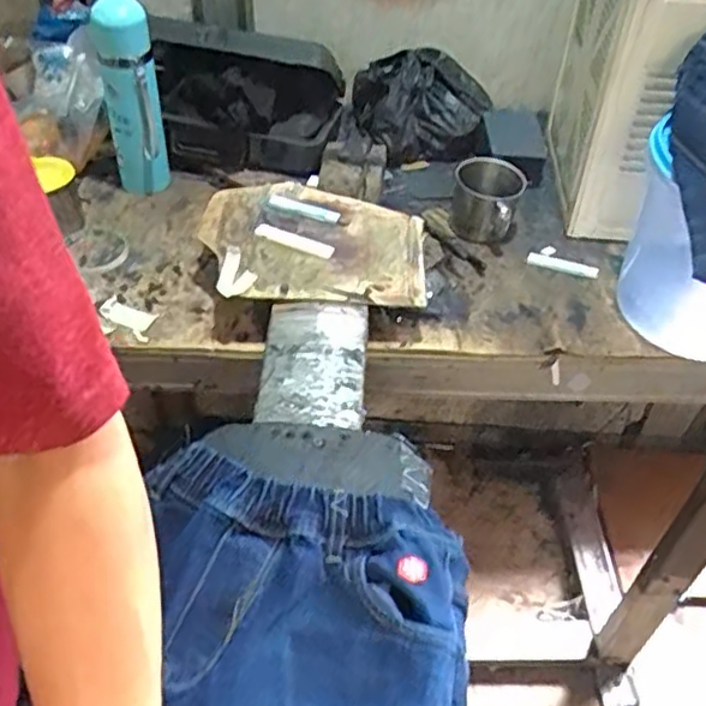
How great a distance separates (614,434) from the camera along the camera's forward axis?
5.261ft

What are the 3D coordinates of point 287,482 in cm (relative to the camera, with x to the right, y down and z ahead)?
(-5.1, 10.1, 58.7)

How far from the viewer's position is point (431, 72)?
3.227 ft

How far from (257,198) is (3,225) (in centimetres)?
56.6

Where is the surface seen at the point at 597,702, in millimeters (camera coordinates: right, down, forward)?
(430, 617, 1327)

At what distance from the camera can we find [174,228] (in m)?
0.916

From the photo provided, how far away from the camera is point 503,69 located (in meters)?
1.081

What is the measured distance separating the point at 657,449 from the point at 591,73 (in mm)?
983

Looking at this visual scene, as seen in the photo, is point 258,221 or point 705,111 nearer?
point 705,111

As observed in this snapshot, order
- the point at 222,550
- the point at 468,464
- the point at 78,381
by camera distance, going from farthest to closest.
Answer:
the point at 468,464, the point at 222,550, the point at 78,381

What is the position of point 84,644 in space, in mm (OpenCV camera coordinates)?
(-128, 139, 359)

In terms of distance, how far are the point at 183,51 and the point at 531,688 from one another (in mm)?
1175

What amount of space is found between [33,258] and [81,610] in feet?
0.556

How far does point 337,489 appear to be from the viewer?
0.578 meters

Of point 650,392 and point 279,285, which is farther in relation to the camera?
point 650,392

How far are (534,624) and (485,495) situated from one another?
0.984 ft

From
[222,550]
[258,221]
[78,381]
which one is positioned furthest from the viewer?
[258,221]

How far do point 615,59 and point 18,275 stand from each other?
2.163 ft

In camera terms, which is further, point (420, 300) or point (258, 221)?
point (258, 221)

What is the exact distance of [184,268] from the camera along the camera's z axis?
0.862 meters

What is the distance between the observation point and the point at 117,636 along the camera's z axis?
35.8cm

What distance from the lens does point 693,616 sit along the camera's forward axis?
1.415 m

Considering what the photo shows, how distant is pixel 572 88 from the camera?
911 mm
